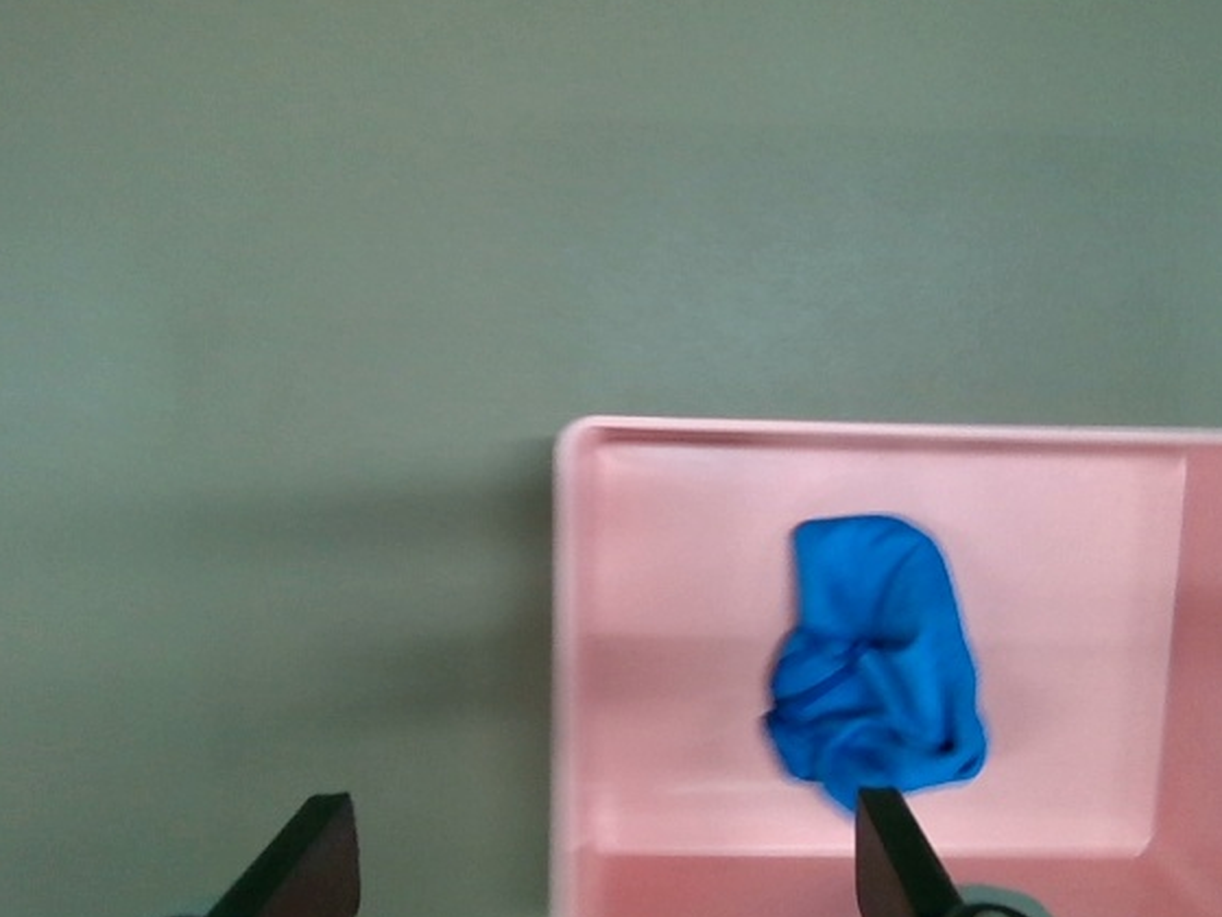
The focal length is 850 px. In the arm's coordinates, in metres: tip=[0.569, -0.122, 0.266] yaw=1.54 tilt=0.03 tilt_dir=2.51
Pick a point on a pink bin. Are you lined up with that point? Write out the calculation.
Pink bin: pixel (1159, 579)
Going straight down, the gripper lands at: (628, 567)
Gap right in the picture ≈ 0.270 m
Gap up in the picture ≈ -0.011 m
Picture right, in the arm's axes = (cos(yaw), sin(yaw)) = (cos(1.54), sin(1.54)) = (0.031, 1.000)
Picture up, in the arm's axes = (-sin(yaw), cos(yaw)) = (-1.000, 0.031)
Move = gap right × picture right + gap up × picture up = 0.270 × (0.031, 1.000) + (-0.011) × (-1.000, 0.031) = (0.019, 0.270) m
Goal = tip + move = (0.569, -0.122) + (0.019, 0.270) = (0.588, 0.148) m
Distance to move = √(0.019² + 0.270²) = 0.271 m
Lined up (within 0.02 m)? 0.271 ≥ 0.02, so no
